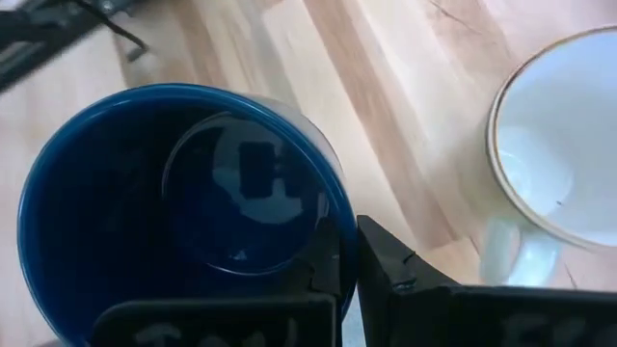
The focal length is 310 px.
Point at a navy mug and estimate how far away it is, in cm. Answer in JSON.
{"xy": [183, 188], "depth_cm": 14.8}
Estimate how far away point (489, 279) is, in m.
0.234
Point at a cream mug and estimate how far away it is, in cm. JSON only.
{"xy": [543, 167], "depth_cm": 23.2}
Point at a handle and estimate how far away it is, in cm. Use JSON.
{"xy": [530, 274], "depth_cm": 22.7}
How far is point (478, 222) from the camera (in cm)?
24.0
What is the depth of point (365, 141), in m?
0.272
